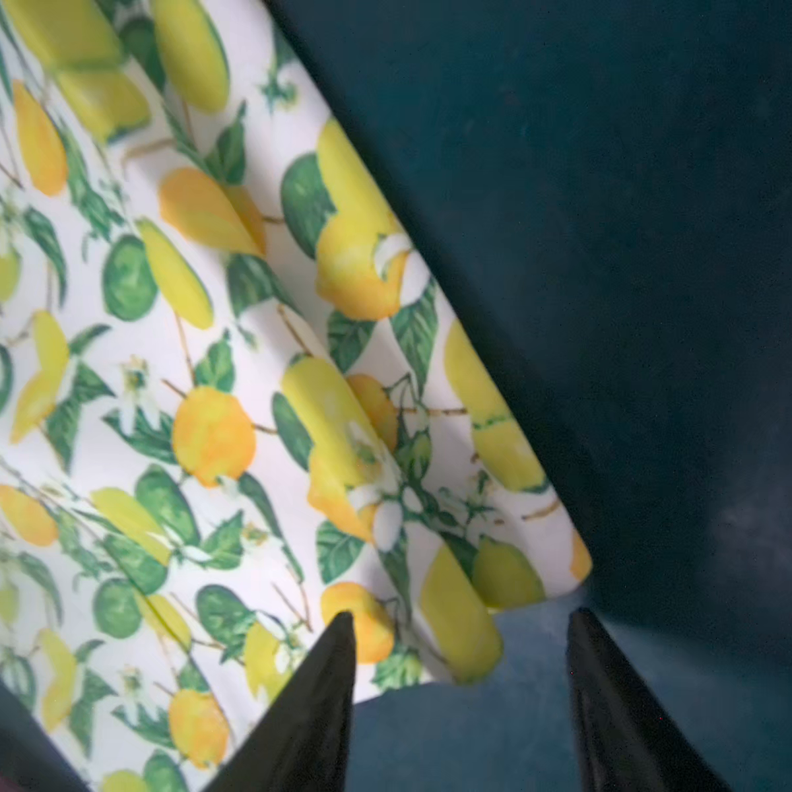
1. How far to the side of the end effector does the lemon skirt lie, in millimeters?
left by 73
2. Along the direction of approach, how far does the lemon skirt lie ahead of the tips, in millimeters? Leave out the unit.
36
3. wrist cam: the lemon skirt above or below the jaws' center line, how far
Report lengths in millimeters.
up by 30
